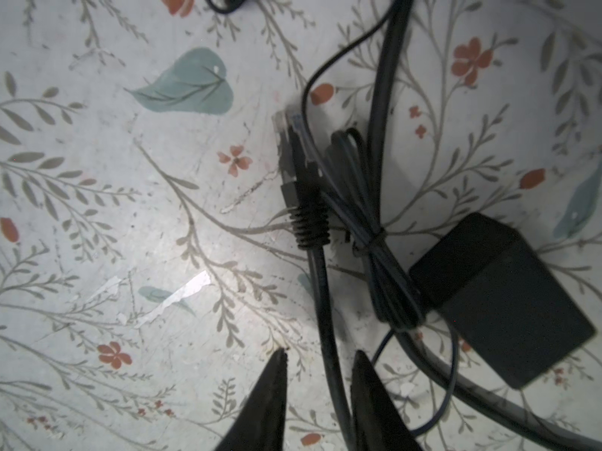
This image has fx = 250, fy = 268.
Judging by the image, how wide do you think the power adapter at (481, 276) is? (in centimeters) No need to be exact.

3 centimetres.

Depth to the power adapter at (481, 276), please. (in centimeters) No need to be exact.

8 centimetres.

